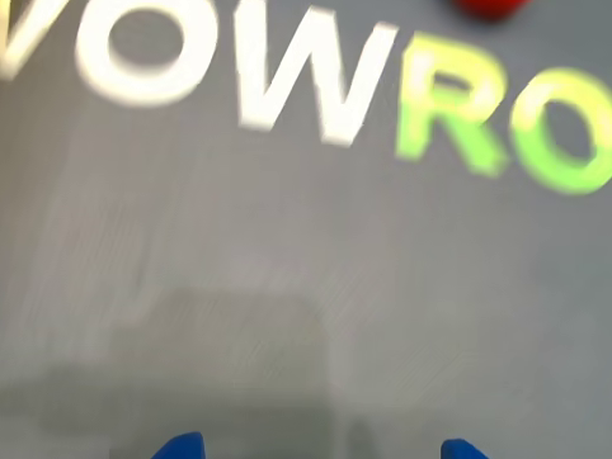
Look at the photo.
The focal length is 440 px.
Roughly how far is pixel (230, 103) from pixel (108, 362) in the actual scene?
roughly 11.1 centimetres

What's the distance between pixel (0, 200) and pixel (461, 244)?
roughly 17.9 centimetres

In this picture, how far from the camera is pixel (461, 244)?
roughly 18.3 centimetres

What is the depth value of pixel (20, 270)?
roughly 15.7 centimetres

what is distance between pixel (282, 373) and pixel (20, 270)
roughly 9.9 centimetres

